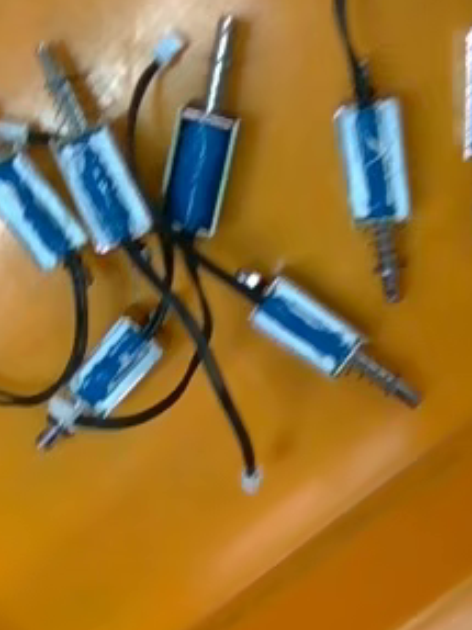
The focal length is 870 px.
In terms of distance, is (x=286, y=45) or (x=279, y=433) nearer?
(x=286, y=45)

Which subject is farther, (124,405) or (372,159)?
(124,405)

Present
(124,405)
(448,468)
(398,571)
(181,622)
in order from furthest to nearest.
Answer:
1. (181,622)
2. (124,405)
3. (448,468)
4. (398,571)

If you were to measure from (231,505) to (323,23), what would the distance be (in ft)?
0.456

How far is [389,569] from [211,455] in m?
0.068

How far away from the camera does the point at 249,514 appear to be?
0.265 m

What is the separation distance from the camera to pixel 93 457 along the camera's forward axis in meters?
0.266

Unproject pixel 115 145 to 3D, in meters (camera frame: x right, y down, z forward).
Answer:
(-0.030, -0.041, 0.224)

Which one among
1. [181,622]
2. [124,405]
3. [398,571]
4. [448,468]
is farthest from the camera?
[181,622]

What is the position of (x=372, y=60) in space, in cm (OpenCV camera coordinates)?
(3.4, -6.3, 22.4)

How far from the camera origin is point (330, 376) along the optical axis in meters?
0.236

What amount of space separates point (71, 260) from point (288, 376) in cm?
6.8

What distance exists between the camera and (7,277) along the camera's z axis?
0.253 meters

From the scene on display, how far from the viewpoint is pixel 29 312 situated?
256mm

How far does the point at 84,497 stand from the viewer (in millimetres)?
271

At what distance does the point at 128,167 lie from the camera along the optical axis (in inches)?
8.96

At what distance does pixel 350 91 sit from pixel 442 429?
0.097 m

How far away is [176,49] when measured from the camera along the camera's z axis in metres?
0.228

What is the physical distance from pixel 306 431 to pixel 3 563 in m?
0.113

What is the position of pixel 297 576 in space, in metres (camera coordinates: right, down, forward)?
(0.018, 0.079, 0.254)

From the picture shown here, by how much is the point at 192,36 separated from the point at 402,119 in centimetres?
5.7

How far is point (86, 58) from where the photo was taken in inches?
9.21

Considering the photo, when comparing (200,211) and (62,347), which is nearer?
(200,211)
